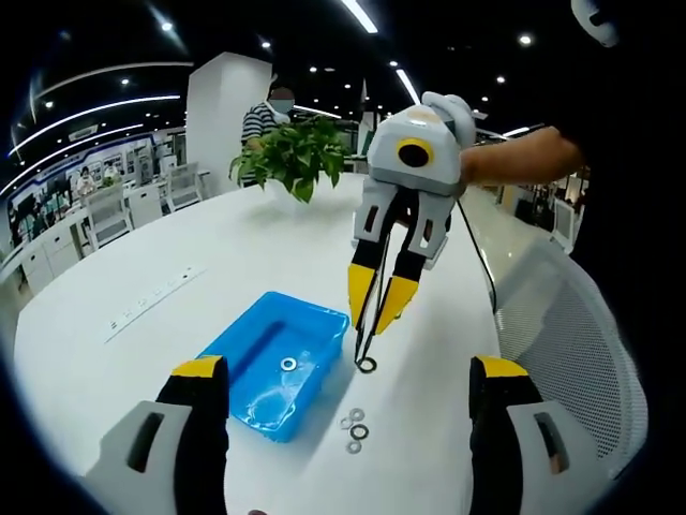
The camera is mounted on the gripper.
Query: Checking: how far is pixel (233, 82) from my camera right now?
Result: Roughly 87.1 inches.
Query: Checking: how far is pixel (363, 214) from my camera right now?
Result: Roughly 7.6 inches.
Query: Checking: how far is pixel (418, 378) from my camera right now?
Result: Roughly 9.5 inches.
